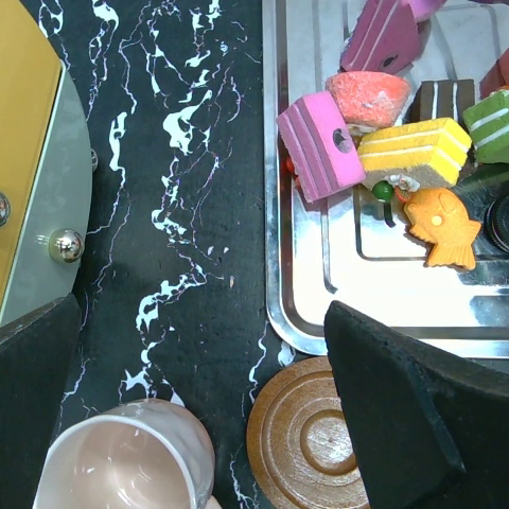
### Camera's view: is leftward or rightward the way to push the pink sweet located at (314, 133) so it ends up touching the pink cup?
leftward

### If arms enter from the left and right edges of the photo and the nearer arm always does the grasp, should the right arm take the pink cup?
no

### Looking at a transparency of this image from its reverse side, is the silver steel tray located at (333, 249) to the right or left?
left

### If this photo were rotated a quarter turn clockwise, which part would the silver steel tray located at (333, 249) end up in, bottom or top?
bottom

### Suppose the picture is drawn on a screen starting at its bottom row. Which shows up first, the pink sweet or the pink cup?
the pink cup

